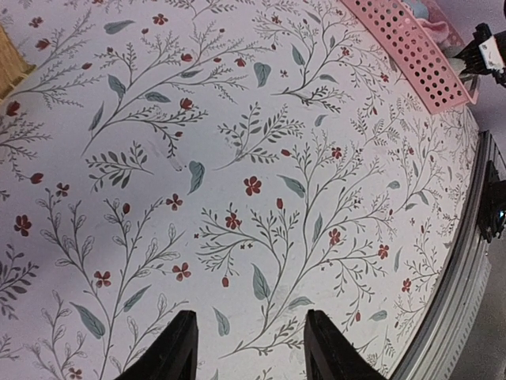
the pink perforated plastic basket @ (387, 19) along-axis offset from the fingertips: 34.0 centimeters
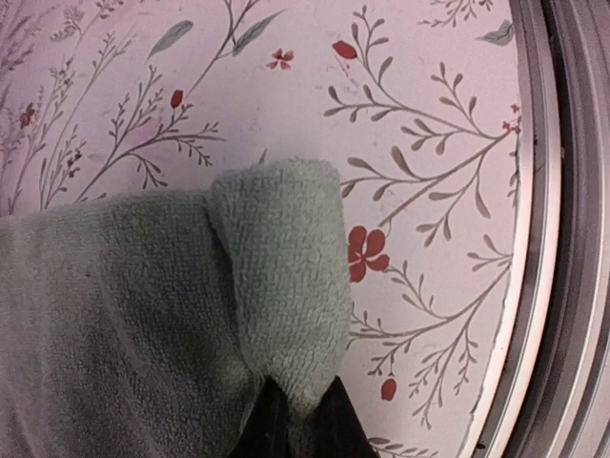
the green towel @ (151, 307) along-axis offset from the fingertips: 2.0 centimeters
